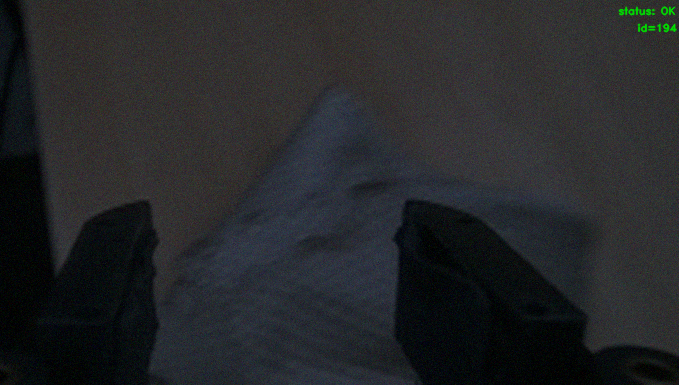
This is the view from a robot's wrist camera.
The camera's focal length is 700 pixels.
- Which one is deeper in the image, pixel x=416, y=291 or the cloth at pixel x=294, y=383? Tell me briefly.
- The cloth at pixel x=294, y=383 is deeper.
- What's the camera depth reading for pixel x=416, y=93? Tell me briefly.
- It's about 0.198 metres away.
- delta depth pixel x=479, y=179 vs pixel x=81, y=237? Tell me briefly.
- I'd say 0.097 metres.
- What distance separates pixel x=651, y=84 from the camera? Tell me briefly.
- Approximately 0.208 metres.
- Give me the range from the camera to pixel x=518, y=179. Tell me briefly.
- I'd estimate 0.185 metres.
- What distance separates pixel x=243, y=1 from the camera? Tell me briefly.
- Somewhere near 0.214 metres.
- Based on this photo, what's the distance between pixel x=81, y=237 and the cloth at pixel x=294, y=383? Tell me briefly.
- It comes to 0.074 metres.
